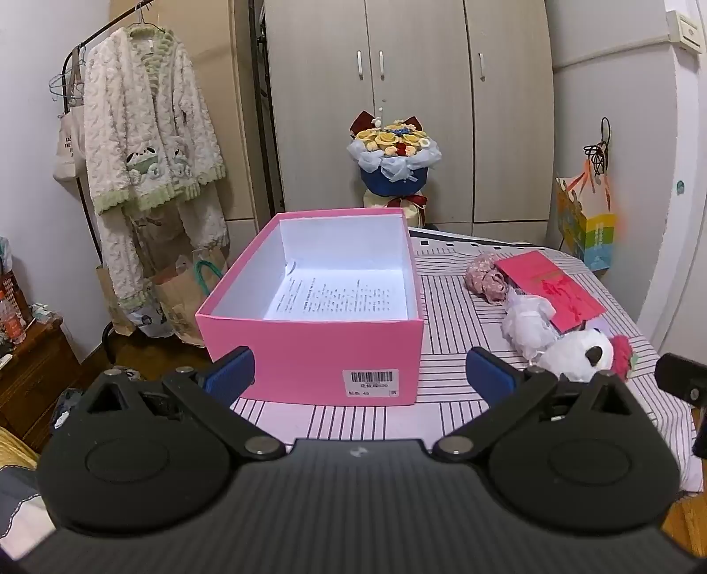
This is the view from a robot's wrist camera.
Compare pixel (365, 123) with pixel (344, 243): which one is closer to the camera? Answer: pixel (344, 243)
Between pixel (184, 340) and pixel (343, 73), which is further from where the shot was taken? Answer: pixel (184, 340)
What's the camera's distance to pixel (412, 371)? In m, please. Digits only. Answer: 0.282
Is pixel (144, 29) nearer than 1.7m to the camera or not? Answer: yes
